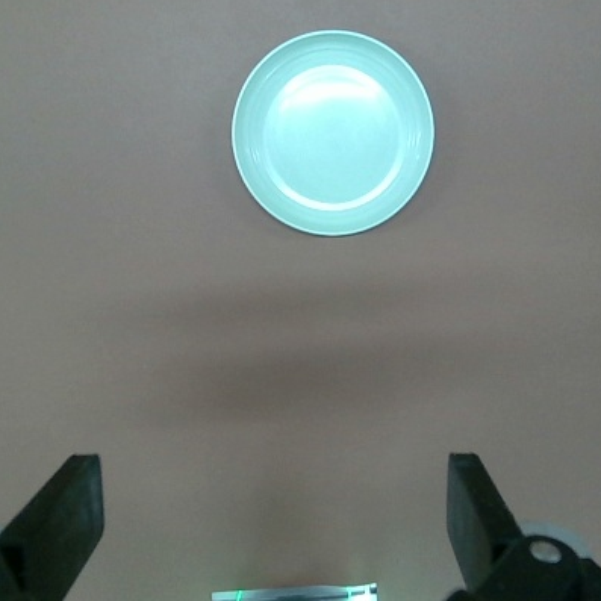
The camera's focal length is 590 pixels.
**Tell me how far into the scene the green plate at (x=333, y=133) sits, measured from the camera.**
59.3 cm.

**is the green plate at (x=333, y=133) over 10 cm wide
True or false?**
True.

